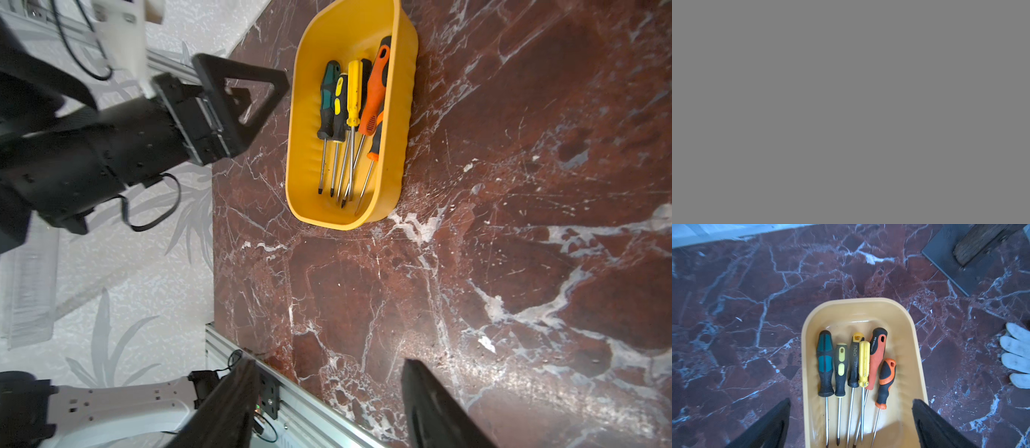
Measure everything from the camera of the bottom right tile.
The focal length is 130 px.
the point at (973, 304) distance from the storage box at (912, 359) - 22.9 centimetres
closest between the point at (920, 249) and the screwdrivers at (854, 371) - The screwdrivers at (854, 371)
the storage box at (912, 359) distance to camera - 19.1 centimetres
